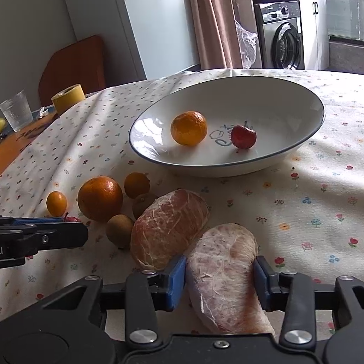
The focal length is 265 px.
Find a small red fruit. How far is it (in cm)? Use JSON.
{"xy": [243, 136], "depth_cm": 24.9}
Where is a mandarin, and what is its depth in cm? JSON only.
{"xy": [188, 128], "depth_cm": 26.4}
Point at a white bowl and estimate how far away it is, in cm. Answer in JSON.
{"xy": [315, 106], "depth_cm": 25.4}
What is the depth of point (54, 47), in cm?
101.3
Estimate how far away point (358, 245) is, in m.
0.166
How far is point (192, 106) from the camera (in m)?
0.331
